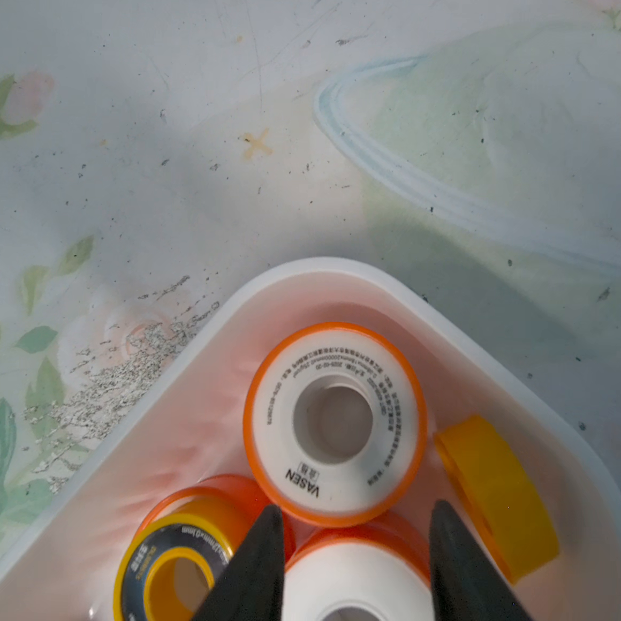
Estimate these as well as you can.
<question>Copying the photo's arrangement of the small yellow roll seen at 490,479 and the printed roll seen at 350,479 onto a shelf, which side would the printed roll seen at 350,479 occupy, right or left? Format: JSON</question>
<answer>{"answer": "left"}</answer>
<question>Taking x as the pixel column, increasing rightward, which object would argmax over x return: the small yellow roll seen at 490,479 or the printed roll seen at 350,479? Format: JSON</question>
<answer>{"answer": "the small yellow roll"}</answer>
